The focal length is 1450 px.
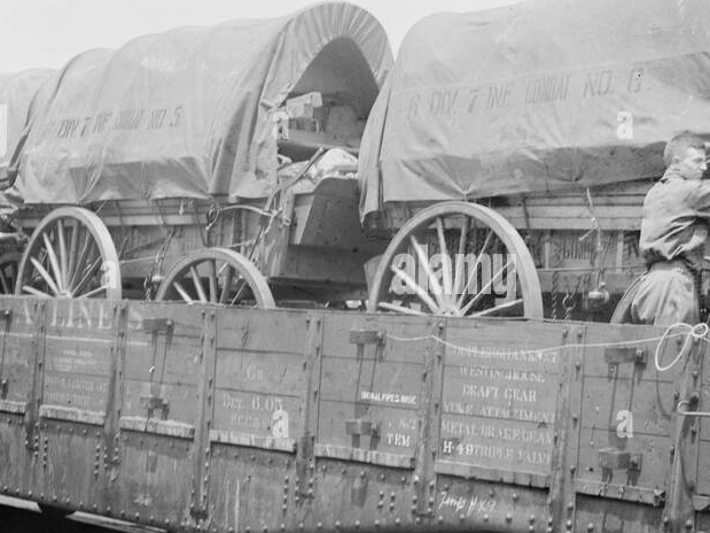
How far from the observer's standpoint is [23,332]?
38.9ft

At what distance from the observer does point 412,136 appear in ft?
34.7

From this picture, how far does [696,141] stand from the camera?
28.5ft

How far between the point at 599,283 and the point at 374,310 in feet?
5.29

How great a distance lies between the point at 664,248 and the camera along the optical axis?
823 centimetres

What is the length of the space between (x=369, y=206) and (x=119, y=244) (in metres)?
3.37

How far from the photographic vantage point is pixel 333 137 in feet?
41.8

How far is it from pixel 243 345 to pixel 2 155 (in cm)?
549

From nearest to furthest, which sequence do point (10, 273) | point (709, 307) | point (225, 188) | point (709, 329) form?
point (709, 329)
point (709, 307)
point (225, 188)
point (10, 273)

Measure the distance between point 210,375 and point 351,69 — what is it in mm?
3785

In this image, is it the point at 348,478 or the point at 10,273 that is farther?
the point at 10,273

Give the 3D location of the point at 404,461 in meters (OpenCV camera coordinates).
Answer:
(0.29, 1.15, 8.53)

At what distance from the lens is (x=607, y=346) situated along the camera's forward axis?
756cm

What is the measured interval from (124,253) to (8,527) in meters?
2.91

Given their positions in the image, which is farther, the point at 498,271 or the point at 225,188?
the point at 225,188

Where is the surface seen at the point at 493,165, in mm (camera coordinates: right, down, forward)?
(954, -689, 9927)

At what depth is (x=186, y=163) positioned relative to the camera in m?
12.2

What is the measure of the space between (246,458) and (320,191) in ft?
8.51

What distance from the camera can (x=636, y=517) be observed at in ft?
23.9

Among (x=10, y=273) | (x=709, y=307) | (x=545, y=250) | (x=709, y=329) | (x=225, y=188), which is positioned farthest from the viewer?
(x=10, y=273)

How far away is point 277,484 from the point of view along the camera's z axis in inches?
371

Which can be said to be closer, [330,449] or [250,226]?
[330,449]

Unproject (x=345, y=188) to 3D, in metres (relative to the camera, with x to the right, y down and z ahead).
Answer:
(-0.07, -0.61, 11.56)
